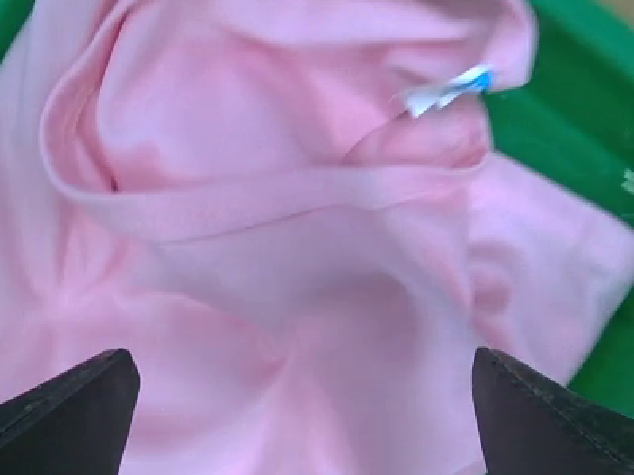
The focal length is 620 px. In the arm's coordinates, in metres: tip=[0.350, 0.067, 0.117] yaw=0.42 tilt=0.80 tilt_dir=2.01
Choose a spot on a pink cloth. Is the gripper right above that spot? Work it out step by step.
Pink cloth: at (201, 189)
Going straight down, the gripper lands at: (313, 329)
Offset right in the picture: about -0.034 m
Offset up in the picture: about 0.045 m
Picture right, in the arm's axes = (cos(yaw), sin(yaw)) = (cos(0.42), sin(0.42)) = (0.913, 0.408)
Picture up, in the arm's axes = (-sin(yaw), cos(yaw)) = (-0.408, 0.913)
Move = offset right * picture right + offset up * picture up = -0.034 * (0.913, 0.408) + 0.045 * (-0.408, 0.913) = (-0.049, 0.027) m
Target = tip + move = (0.350, 0.067) + (-0.049, 0.027) = (0.301, 0.094) m
Distance to move = sqrt((-0.049)^2 + 0.027^2) = 0.056 m
Lined up (within 0.02 m)? 0.056 >= 0.02, so no
